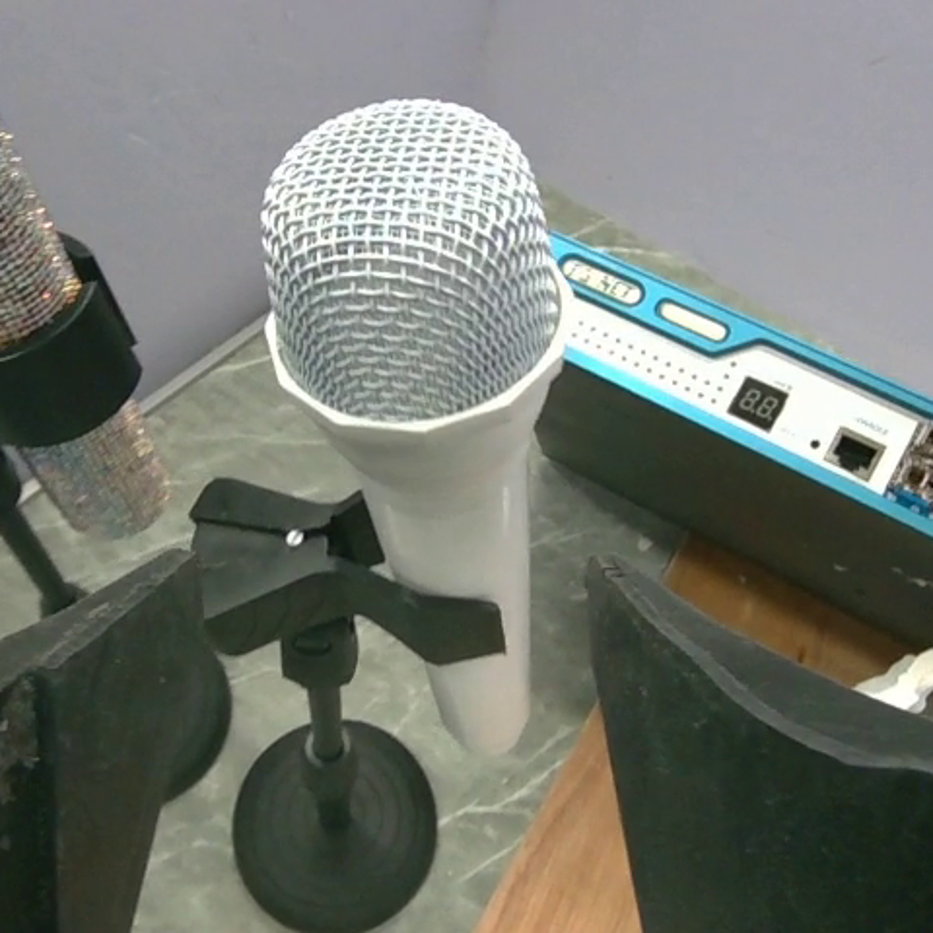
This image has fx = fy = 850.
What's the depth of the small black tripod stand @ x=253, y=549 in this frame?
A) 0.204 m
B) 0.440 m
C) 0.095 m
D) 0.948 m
A
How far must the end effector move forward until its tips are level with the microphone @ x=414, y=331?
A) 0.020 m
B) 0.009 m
B
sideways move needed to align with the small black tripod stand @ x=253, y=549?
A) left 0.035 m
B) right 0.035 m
A
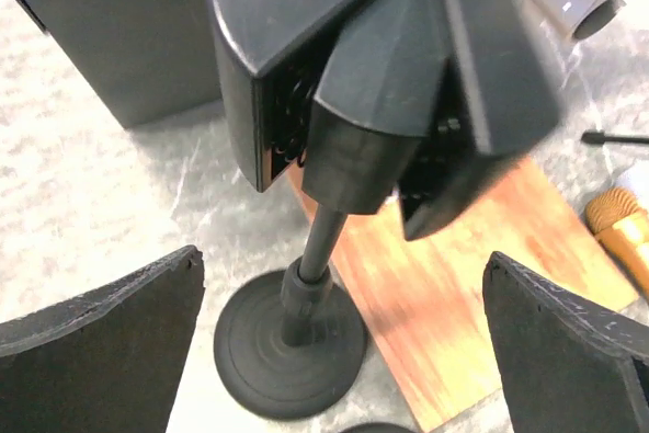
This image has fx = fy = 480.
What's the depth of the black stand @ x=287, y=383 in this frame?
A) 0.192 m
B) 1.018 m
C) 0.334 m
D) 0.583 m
C
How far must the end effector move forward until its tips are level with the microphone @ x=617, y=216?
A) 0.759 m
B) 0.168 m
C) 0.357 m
B
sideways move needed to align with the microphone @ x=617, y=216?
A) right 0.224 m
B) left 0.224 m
A
